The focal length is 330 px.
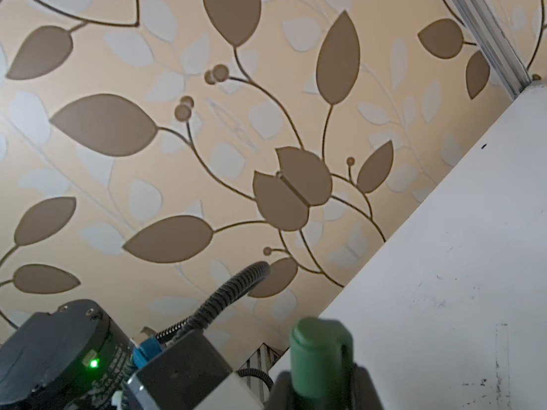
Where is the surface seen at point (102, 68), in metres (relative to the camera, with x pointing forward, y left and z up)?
(0.578, 0.268, 0.207)

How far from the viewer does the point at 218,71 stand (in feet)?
1.937

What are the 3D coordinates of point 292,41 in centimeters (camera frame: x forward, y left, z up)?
(58.8, -3.8, 27.4)

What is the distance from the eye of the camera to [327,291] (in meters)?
0.695

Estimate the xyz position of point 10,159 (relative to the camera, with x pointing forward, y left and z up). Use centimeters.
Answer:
(59.7, 41.1, 6.9)

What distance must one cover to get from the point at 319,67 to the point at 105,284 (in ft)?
1.757

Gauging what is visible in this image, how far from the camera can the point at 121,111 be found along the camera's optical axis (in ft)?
1.946

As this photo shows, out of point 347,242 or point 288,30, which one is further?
point 347,242

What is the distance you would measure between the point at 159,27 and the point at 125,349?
51.2cm

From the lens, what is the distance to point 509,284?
345mm

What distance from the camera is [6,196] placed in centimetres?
60.9

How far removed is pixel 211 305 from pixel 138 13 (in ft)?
1.782

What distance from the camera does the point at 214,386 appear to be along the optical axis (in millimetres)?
134

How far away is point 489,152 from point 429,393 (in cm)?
39.3

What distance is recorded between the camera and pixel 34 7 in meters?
0.553

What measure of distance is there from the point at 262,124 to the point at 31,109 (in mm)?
360

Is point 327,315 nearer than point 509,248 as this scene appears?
No

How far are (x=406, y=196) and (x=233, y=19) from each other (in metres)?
0.455

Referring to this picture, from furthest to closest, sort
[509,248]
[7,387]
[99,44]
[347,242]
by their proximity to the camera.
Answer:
[347,242]
[99,44]
[509,248]
[7,387]

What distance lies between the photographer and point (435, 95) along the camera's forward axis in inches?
24.77

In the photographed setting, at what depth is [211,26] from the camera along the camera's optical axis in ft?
1.887

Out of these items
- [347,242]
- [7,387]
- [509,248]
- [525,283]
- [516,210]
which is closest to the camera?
[7,387]

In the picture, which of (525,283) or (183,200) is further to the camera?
(183,200)
